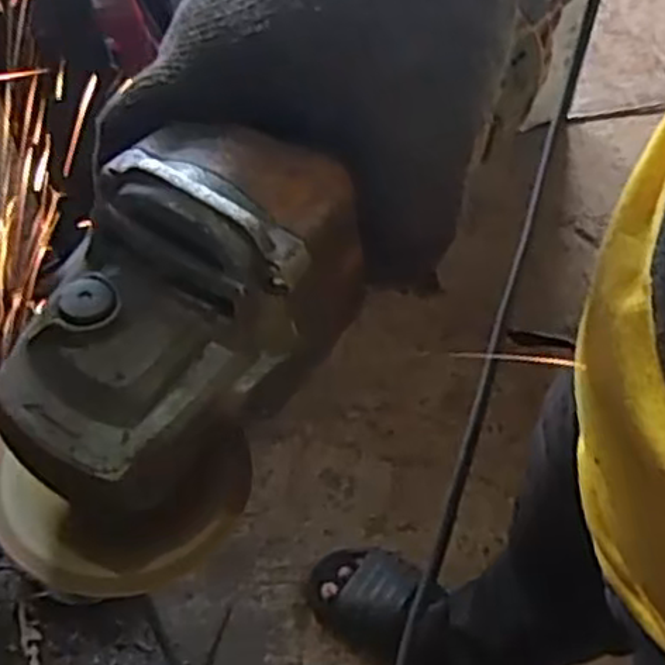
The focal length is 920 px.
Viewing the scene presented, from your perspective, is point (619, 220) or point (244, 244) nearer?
point (244, 244)

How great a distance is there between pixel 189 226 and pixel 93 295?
0.102 feet

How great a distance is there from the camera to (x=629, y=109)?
172.1 centimetres

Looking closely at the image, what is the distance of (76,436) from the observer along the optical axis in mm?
222

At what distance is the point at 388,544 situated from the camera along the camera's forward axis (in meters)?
1.230

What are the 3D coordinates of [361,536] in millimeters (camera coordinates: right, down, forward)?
(36, 264, 1234)

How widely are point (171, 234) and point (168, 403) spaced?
1.65 inches

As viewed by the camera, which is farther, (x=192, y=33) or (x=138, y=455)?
(x=192, y=33)

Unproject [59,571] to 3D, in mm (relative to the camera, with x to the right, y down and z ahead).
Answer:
(-74, 65, 252)

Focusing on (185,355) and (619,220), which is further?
(619,220)

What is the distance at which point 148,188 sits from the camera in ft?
0.754

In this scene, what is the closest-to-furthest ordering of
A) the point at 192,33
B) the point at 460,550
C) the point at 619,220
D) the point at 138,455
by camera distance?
the point at 138,455, the point at 192,33, the point at 619,220, the point at 460,550

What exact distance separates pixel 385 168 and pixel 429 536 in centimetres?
103.7

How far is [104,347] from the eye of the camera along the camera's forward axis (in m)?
0.229

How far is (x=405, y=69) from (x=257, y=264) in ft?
0.213

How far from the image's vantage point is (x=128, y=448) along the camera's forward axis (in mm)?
222

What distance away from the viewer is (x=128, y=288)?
0.775 ft

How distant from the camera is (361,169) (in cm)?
25.4

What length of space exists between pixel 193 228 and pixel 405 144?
63 millimetres

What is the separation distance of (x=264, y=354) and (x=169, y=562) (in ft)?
0.216

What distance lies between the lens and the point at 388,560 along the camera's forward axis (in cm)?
117.4

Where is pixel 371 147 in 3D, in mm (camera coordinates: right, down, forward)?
(11, -51, 250)

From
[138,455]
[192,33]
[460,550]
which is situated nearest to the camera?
[138,455]
